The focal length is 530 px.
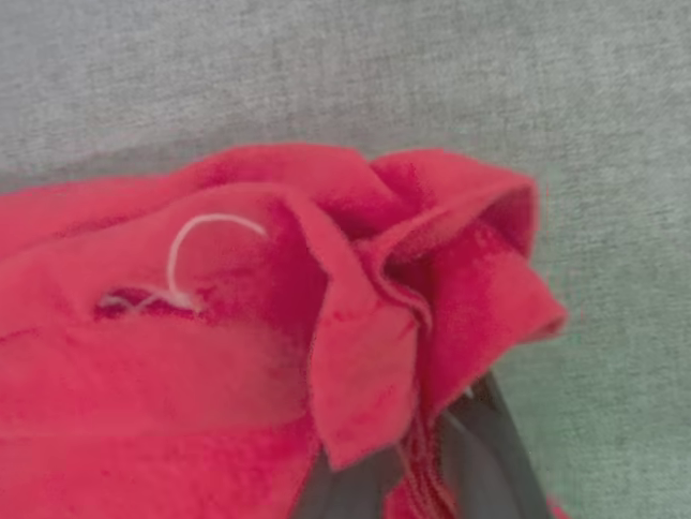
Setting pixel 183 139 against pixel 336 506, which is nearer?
pixel 336 506

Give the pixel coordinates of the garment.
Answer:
(46,368)

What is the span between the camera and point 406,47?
0.121 meters

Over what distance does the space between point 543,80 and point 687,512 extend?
101 mm

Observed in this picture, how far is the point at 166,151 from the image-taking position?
0.136 meters

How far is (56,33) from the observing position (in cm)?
14.4

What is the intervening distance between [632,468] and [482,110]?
0.086 metres

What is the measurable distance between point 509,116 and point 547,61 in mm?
15

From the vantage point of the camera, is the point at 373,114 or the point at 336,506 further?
the point at 373,114

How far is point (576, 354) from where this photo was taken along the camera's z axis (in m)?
0.114

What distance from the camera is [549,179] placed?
11.4 centimetres

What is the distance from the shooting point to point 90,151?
0.465 ft

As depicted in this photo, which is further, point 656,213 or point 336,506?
point 656,213

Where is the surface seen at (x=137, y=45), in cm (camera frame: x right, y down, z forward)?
(-5.2, -5.4, 13.8)

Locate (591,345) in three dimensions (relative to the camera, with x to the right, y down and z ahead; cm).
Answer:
(5.5, 1.9, 11.3)

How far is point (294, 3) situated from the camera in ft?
0.418

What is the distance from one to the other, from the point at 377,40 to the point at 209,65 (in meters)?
0.042

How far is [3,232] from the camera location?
13.2 centimetres
